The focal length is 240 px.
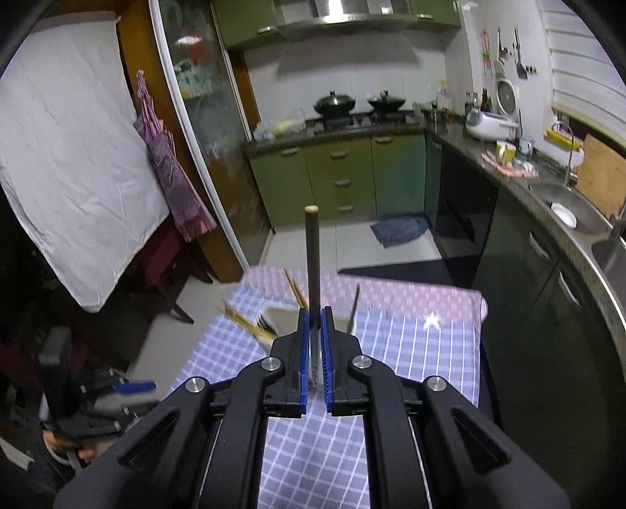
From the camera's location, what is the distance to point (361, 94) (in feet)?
5.53

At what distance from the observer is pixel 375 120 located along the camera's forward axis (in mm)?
1549

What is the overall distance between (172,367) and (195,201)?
105.9 cm

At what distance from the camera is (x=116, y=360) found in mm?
1214

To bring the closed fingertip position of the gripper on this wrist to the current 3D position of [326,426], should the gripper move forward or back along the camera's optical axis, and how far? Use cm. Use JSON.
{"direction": "forward", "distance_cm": 21.2}

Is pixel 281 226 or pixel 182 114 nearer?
pixel 182 114

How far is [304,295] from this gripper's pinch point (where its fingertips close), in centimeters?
45.4

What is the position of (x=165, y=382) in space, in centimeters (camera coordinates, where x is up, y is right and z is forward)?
(-78.5, -92.3, 118.1)

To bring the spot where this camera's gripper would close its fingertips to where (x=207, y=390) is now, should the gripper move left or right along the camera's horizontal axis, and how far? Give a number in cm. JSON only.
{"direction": "left", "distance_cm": 3.4}

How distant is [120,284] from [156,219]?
0.65 metres

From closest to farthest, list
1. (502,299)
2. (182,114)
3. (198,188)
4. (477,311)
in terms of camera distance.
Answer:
(477,311) < (502,299) < (182,114) < (198,188)

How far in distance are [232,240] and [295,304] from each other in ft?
3.16

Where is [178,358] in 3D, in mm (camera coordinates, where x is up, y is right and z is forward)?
(-655, -864, 1311)

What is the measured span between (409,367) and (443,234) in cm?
135.0

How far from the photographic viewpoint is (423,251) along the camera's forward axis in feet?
5.38

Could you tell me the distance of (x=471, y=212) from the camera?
3.248 feet

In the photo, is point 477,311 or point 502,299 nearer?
point 477,311

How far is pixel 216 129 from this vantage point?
1261 mm

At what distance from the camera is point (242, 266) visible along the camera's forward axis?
1.54 m

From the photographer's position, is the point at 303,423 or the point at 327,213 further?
the point at 327,213

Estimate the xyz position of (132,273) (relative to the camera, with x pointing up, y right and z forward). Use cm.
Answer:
(-9.6, -113.2, 123.0)

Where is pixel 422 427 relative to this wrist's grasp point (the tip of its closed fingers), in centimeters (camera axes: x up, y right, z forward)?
(-1.8, 3.5, -7.2)

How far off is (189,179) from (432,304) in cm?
128.8

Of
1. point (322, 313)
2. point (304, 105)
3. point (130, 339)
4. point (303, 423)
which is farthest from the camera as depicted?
point (304, 105)

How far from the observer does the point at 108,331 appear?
120.9cm

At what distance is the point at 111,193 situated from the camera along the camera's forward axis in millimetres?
810

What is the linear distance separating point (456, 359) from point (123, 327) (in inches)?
77.61
